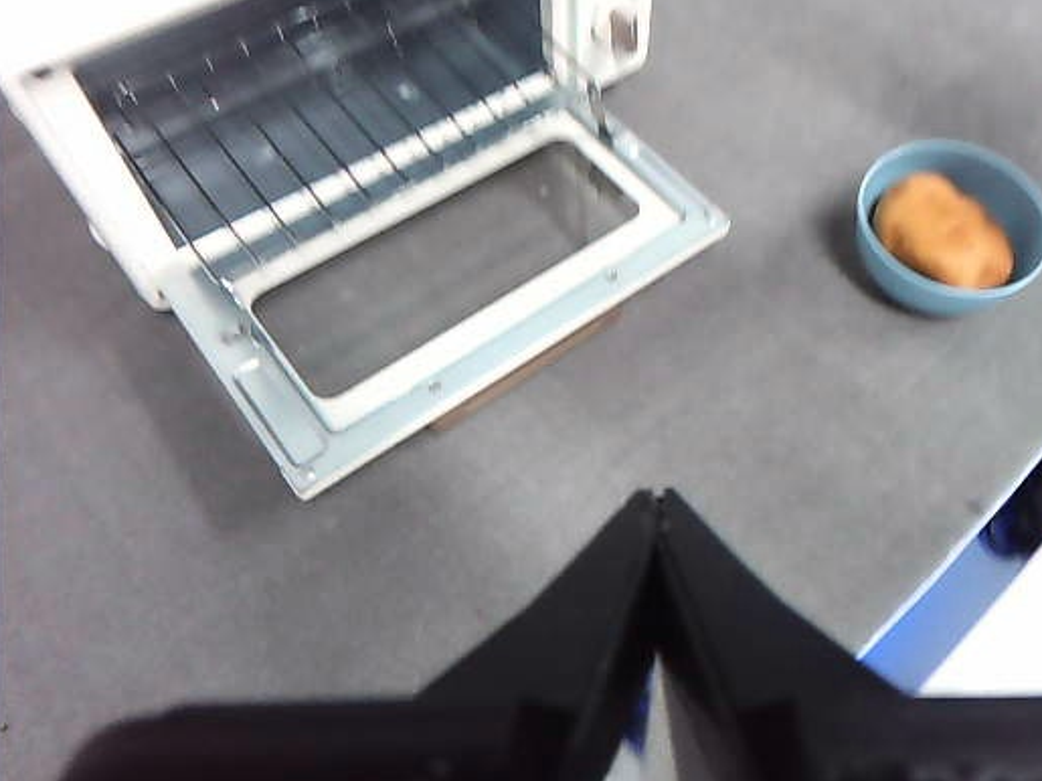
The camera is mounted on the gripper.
**With col = 1 - int(2 * x / width), which index would the blue bowl located at (x=984, y=172) get, column 1 or column 0?
A: column 1 B: column 0**
B

**Dragging the orange-brown potato to the left in the image: away from the centre or toward the centre?
A: away from the centre B: toward the centre**
B

